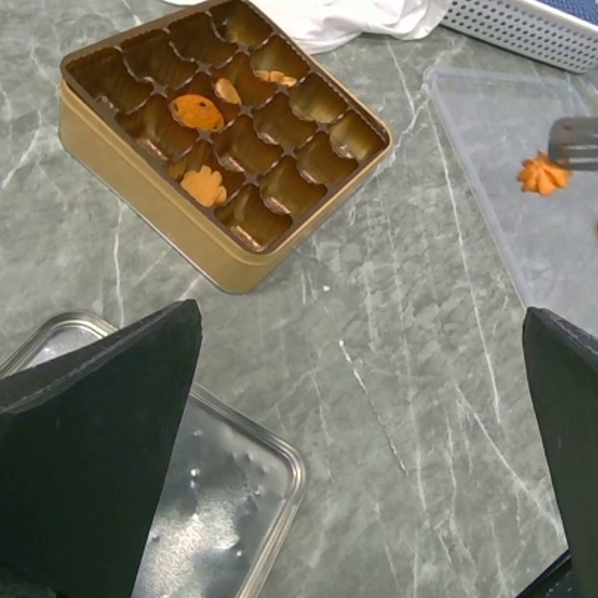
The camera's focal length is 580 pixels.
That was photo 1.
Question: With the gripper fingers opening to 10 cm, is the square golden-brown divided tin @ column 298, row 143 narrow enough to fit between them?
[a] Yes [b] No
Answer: [b] No

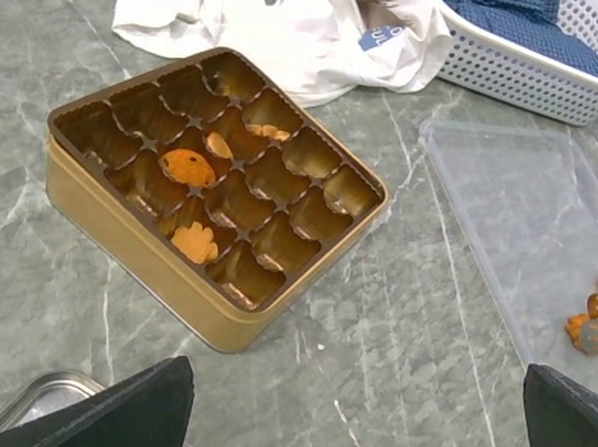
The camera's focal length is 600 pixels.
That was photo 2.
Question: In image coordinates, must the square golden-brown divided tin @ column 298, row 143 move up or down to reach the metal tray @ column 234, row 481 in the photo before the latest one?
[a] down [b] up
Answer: [a] down

